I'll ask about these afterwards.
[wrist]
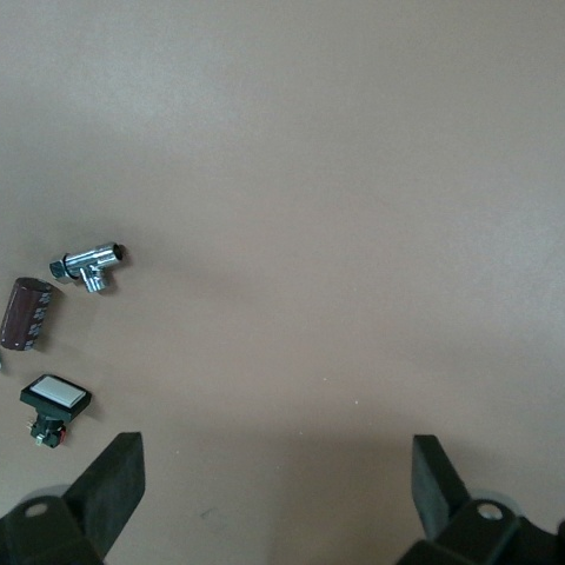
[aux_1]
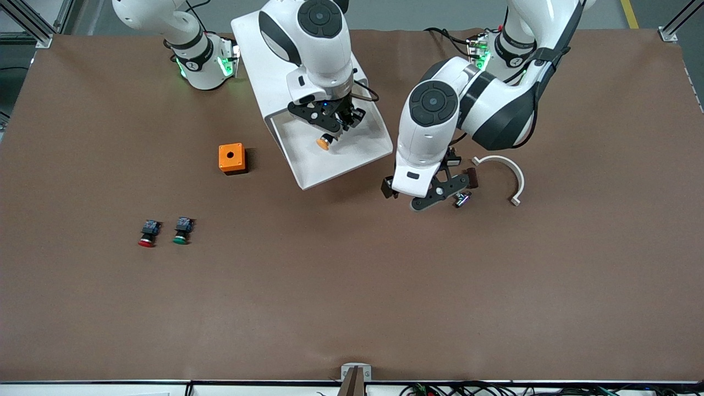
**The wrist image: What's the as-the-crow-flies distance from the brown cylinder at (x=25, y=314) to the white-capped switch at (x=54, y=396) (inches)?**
3.0

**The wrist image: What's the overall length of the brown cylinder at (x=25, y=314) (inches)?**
2.6

